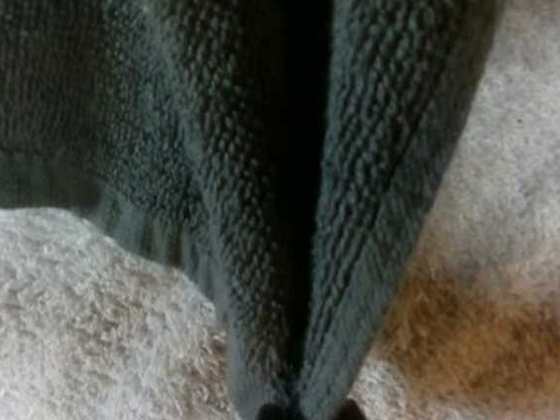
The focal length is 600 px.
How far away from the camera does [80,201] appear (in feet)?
0.464

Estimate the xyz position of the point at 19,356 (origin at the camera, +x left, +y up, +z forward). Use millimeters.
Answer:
(70, -39, 161)

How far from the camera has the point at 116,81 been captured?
130 mm

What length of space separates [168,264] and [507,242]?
0.075 meters

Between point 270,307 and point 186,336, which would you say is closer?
point 270,307

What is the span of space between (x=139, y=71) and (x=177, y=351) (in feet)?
0.233

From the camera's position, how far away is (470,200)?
0.409 ft

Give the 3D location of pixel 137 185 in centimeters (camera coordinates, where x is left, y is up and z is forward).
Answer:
(3.2, 0.6, 13.6)

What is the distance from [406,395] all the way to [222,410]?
0.049 m

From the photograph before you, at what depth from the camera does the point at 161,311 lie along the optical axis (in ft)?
0.492

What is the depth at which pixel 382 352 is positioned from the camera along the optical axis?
14.4cm

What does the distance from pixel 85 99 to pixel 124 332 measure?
0.060 m

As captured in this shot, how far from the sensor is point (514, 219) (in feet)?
0.409

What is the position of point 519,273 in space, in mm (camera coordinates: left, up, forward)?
(-51, -14, 129)

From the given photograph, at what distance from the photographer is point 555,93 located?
0.372 feet

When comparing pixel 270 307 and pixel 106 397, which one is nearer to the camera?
pixel 270 307

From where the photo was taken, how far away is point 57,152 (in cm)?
13.9

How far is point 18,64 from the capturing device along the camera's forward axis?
131mm

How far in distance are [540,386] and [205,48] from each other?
0.350 ft

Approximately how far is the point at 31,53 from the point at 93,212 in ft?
0.121
